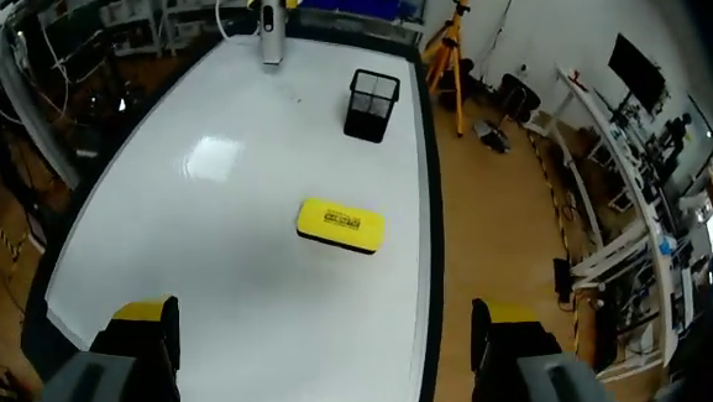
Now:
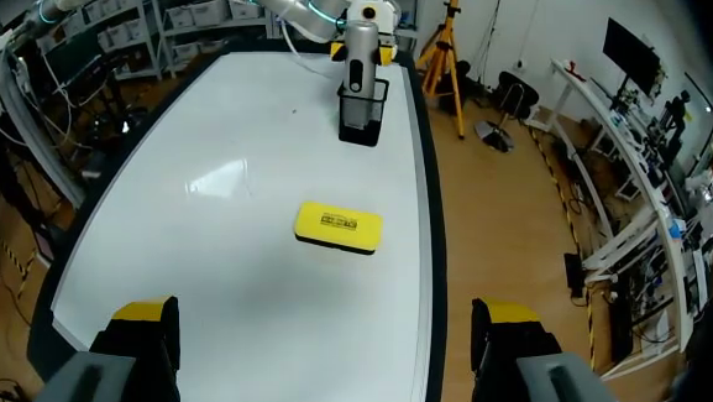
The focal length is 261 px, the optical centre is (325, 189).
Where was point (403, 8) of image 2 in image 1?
[411, 1]
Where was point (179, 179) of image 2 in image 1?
[177, 164]
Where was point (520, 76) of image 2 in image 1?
[523, 79]
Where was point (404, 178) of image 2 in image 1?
[407, 177]
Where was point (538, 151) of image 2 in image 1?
[534, 155]
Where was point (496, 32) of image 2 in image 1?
[502, 34]
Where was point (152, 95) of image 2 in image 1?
[151, 73]
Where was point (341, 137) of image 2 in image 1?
[346, 132]
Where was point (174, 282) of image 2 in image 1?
[172, 270]
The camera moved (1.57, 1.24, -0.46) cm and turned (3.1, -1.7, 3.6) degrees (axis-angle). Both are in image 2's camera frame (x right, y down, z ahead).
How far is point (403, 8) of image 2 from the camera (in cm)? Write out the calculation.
Match in image 1: (411, 1)
Lens distortion: too large to triangulate
Depth ≈ 186.4 cm
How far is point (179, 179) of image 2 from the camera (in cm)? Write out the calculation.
Match in image 1: (177, 164)
Lens distortion: too large to triangulate
Depth ≈ 40.5 cm
